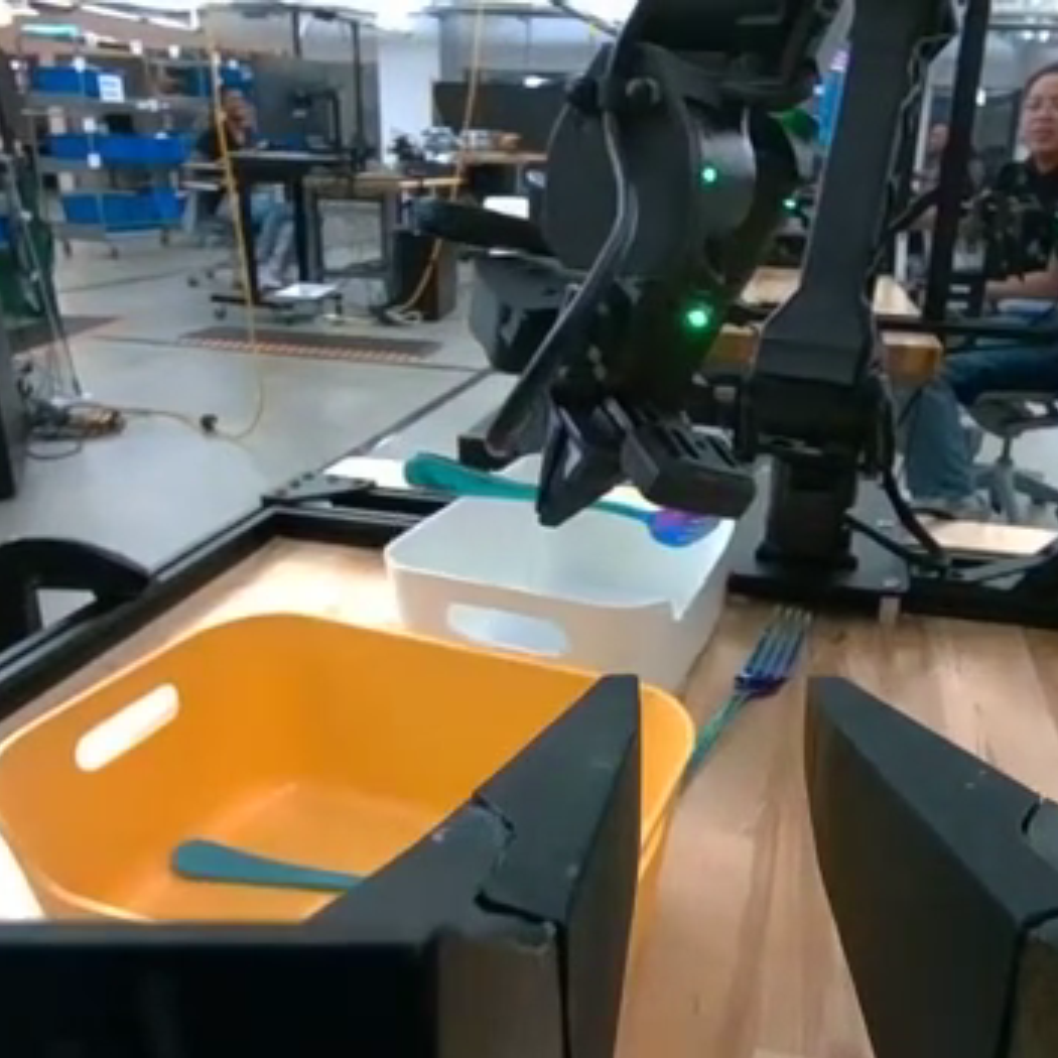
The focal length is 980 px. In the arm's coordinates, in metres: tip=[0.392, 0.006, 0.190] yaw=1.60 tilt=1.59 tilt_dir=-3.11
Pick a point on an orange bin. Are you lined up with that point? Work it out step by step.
Orange bin: at (291, 742)
Where the gripper would land if lowered vertically: below the image
Offset right in the image ≈ -0.149 m
Offset up in the image ≈ 0.263 m
Image right, in the arm's axes = (cos(yaw), sin(yaw)) = (cos(1.60), sin(1.60)) = (-0.029, 1.000)
Image up, in the arm's axes = (-sin(yaw), cos(yaw)) = (-1.000, -0.029)
Move = offset right · image right + offset up · image up = -0.149 · (-0.029, 1.000) + 0.263 · (-1.000, -0.029) = (-0.259, -0.157) m
Goal = tip + move = (0.392, 0.006) + (-0.259, -0.157) = (0.133, -0.151) m
Length of the move = √((-0.259)² + (-0.157)²) = 0.303 m
Lined up (within 0.02 m)? 0.303 ≥ 0.02, so no
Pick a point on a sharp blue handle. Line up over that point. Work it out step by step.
Sharp blue handle: at (219, 863)
Where the gripper would land if lowered vertically: below the image
Offset right in the image ≈ -0.162 m
Offset up in the image ≈ 0.213 m
Image right, in the arm's axes = (cos(yaw), sin(yaw)) = (cos(1.60), sin(1.60)) = (-0.029, 1.000)
Image up, in the arm's axes = (-sin(yaw), cos(yaw)) = (-1.000, -0.029)
Move = offset right · image right + offset up · image up = -0.162 · (-0.029, 1.000) + 0.213 · (-1.000, -0.029) = (-0.208, -0.168) m
Goal = tip + move = (0.392, 0.006) + (-0.208, -0.168) = (0.184, -0.162) m
Length of the move = √((-0.208)² + (-0.168)²) = 0.267 m
Lined up before moving (within 0.02 m)? 0.267 ≥ 0.02, so no
